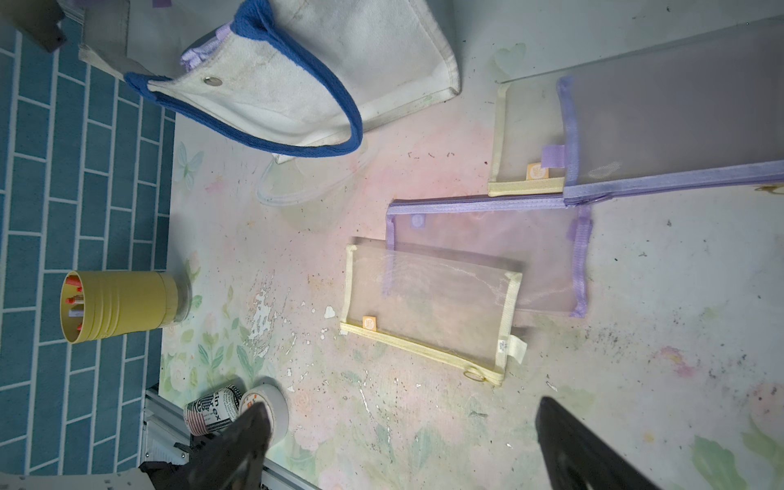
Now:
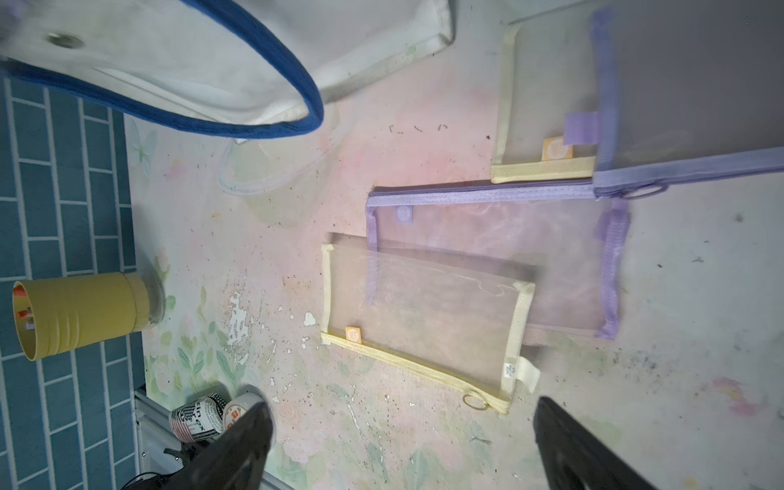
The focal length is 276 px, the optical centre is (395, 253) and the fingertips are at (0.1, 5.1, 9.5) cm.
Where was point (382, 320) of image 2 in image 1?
[395, 310]
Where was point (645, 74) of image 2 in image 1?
[597, 119]
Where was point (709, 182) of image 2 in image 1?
[644, 195]
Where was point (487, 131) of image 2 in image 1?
[485, 158]
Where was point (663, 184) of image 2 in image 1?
[611, 196]
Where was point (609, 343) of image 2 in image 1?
[581, 322]
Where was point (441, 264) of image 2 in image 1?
[447, 259]
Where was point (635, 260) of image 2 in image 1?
[598, 255]
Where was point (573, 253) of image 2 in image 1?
[550, 251]
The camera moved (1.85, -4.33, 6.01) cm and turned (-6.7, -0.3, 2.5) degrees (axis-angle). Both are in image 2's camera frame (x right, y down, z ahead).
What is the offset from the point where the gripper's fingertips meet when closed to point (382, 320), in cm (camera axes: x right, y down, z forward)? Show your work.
Same point in image 1: (395, 310)
Lens distortion: small
Without the rotation = (395, 310) rotated by (6.7, 0.3, -2.5) degrees = (398, 277)
Parallax in y = 277 - 320 = -43 px
Pixels from centre = 277 - 253 = 24 px
Depth = (focal length × move down - pixels from centre × move ahead) / parallax = (276 × (-4.33) - 24 × 6.01) / (-43) = (-1195.08 - 144.24) / (-43) = -1339.32 / (-43) = 31.1 cm
Right of the camera ≈ -1.5 cm
Down from the camera ≈ 7.1 cm
From the fingertips = (right, down, depth) - fingertips = (-1.5, 7.1, 31.1) - (0.1, 5.1, 9.5) = (-1.6, 2.0, 21.6) cm
Would the fingertips close on that exact spot? no
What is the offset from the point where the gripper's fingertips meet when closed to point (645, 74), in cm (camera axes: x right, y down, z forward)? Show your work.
Same point in image 1: (597, 119)
Lens distortion: small
Without the rotation = (597, 119) rotated by (6.7, 0.3, -2.5) degrees = (606, 66)
Parallax in x = 606 - 645 = -39 px
Pixels from centre = 606 - 395 = 211 px
Depth = (focal length × move right - pixels from centre × move ahead) / parallax = (276 × 1.85 - 211 × 6.01) / (-39) = (510.6 - 1268.11) / (-39) = -757.51 / (-39) = 19.4 cm
Right of the camera ≈ 17.6 cm
Down from the camera ≈ -11.8 cm
From the fingertips = (right, down, depth) - fingertips = (17.6, -11.8, 19.4) - (0.1, 5.1, 9.5) = (17.5, -16.9, 9.9) cm
Would the fingertips close on that exact spot? no
